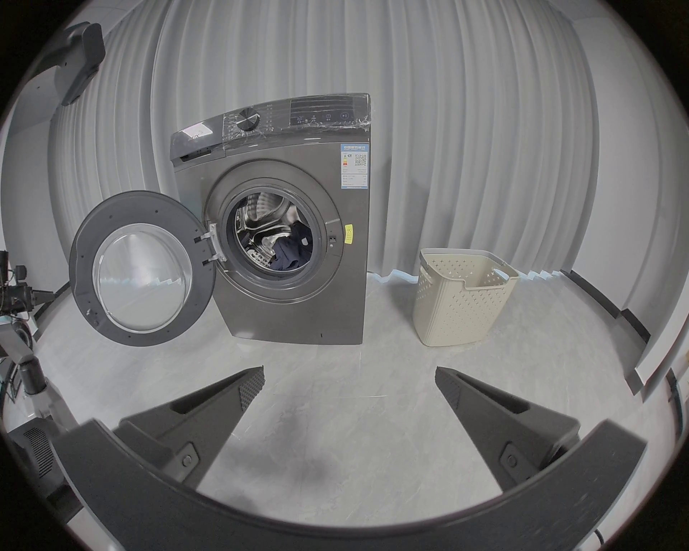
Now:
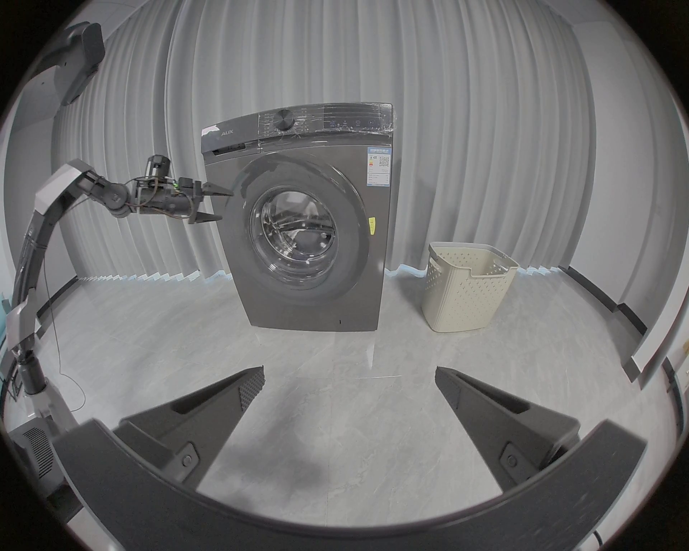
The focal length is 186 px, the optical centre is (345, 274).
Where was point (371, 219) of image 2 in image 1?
[348, 225]
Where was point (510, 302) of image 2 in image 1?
[509, 311]
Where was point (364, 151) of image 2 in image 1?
[337, 149]
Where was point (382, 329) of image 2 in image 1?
[368, 342]
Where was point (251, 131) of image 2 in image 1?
[217, 134]
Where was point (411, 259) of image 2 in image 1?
[404, 265]
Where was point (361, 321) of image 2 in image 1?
[345, 334]
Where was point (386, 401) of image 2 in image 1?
[366, 424]
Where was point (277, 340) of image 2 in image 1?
[257, 353]
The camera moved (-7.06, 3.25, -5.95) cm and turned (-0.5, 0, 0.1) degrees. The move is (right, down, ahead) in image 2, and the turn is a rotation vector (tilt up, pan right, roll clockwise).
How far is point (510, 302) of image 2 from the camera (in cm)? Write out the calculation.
In image 1: (509, 311)
Lens distortion: too large to triangulate
Depth: about 93.1 cm
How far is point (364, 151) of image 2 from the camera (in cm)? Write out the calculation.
In image 1: (337, 149)
Lens distortion: too large to triangulate
Depth: about 45.1 cm
